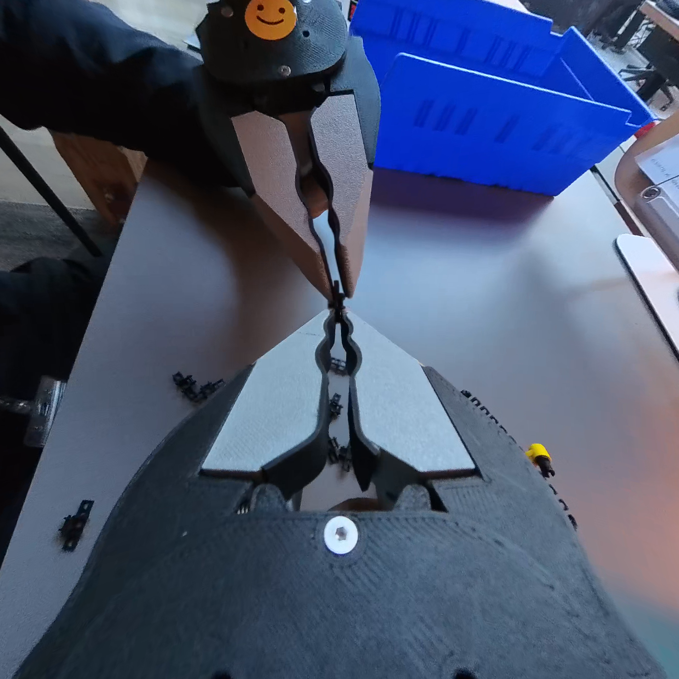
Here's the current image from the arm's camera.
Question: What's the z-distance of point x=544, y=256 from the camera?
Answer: I'd estimate 322 millimetres.

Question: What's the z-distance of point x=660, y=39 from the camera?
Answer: I'd estimate 1445 millimetres.

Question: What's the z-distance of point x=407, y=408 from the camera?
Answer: I'd estimate 80 millimetres.

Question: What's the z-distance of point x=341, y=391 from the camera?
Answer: I'd estimate 205 millimetres.

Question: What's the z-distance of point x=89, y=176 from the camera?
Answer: I'd estimate 910 millimetres.

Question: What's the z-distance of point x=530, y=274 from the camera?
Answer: I'd estimate 304 millimetres.

